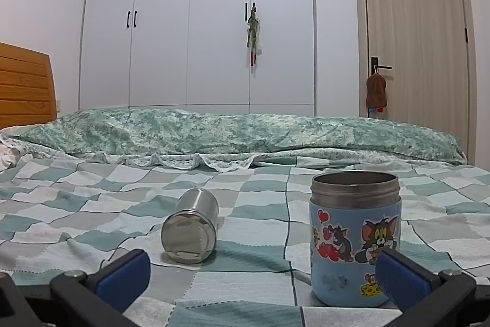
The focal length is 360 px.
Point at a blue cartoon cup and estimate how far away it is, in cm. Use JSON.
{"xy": [354, 241], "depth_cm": 27.1}
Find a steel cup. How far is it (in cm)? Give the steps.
Position in the image: (191, 226)
Endpoints: (163, 223), (217, 228)
Size in the image = √((217 − 163)² + (228 − 223)²) = 54 px
True size ≈ 6.3 cm
Distance = focal length × true size / size in the image = 360 × 6.3 / 54 = 42.0 cm
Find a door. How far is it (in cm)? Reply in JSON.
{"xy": [412, 23], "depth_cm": 224.5}
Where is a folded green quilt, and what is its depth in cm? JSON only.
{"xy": [247, 135], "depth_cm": 121.5}
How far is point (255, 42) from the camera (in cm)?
230.3
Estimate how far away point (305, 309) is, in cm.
25.6
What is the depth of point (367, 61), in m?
2.293
